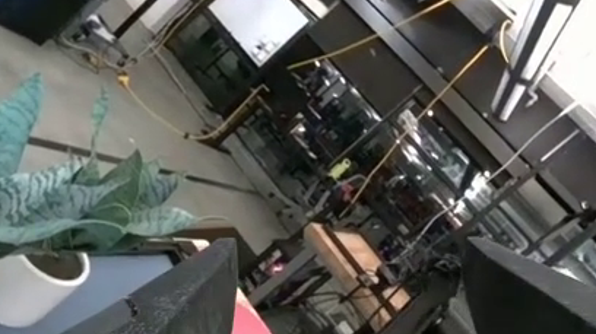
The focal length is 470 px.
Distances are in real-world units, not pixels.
**How far would I have to move to get from the spot at pixel (545, 146) to the spot at pixel (425, 312) in a straight line?**
13 feet

**Estimate the distance between the camera and the spot at pixel (545, 146).**
14 feet

**distance the spot at pixel (373, 315) and the spot at pixel (443, 75)**
10 feet

**How far away does the spot at pixel (443, 75) sit from the point where this was shot?**
15 feet

**Camera-to-spot at pixel (75, 15) range?**
11 feet

